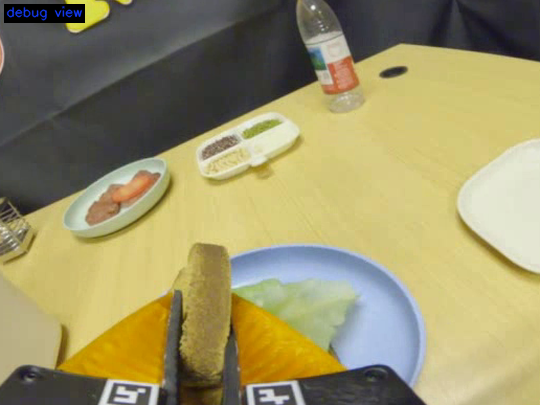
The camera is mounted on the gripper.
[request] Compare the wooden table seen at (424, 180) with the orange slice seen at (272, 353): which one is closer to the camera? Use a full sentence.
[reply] Checking the wooden table seen at (424, 180) against the orange slice seen at (272, 353), the one with less depth is the orange slice.
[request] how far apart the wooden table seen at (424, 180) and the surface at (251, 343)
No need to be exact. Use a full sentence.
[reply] The distance of the wooden table seen at (424, 180) from the surface at (251, 343) is about 27 centimetres.
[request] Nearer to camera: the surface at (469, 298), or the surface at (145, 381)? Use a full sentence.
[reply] In this photo, of the surface at (469, 298) and the surface at (145, 381), the one closer to the camera is the surface at (145, 381).
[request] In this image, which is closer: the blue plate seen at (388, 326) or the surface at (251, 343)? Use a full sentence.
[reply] Checking the blue plate seen at (388, 326) against the surface at (251, 343), the one with less depth is the surface at (251, 343).
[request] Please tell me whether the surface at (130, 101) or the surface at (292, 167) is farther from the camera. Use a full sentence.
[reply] Measured from the camera, the farther of the surface at (130, 101) and the surface at (292, 167) is the surface at (130, 101).
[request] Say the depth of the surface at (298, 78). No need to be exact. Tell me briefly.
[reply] The scene depth at the surface at (298, 78) is 81 centimetres.
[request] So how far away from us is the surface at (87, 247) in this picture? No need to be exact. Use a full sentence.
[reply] The surface at (87, 247) appears at a camera distance of 43 centimetres.
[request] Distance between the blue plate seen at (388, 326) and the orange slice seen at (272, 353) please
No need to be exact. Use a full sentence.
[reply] The blue plate seen at (388, 326) and the orange slice seen at (272, 353) are 11 centimetres apart.
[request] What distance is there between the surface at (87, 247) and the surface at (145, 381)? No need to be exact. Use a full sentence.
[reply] The surface at (87, 247) and the surface at (145, 381) sit about 42 centimetres from each other.
